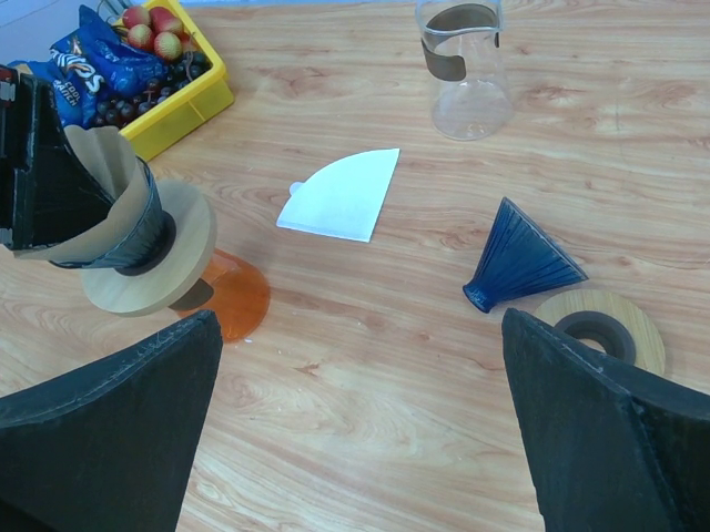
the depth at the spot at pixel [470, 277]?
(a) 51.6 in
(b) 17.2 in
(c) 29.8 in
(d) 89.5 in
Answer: (b) 17.2 in
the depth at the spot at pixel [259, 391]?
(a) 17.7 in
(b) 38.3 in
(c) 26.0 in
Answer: (a) 17.7 in
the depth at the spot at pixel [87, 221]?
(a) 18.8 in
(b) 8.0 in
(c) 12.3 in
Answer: (c) 12.3 in
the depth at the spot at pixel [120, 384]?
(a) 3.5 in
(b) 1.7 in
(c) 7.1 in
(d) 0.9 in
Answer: (a) 3.5 in
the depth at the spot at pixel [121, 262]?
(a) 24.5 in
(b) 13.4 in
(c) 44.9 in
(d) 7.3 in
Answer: (b) 13.4 in
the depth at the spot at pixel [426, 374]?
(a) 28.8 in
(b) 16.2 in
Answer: (b) 16.2 in
